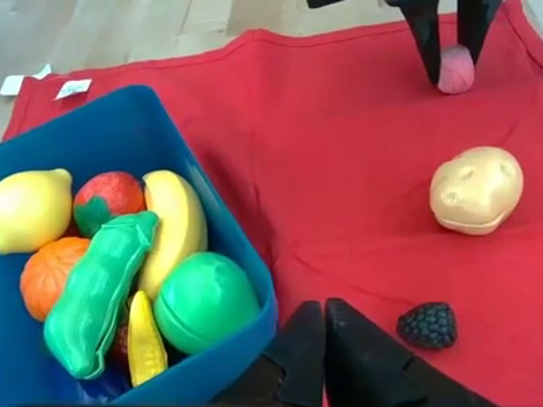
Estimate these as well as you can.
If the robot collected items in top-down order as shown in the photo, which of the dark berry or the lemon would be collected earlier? The lemon.
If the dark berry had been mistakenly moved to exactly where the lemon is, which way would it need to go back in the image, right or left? Right.
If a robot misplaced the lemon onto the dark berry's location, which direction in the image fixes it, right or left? Left.
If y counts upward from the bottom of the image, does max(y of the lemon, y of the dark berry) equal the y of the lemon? Yes.
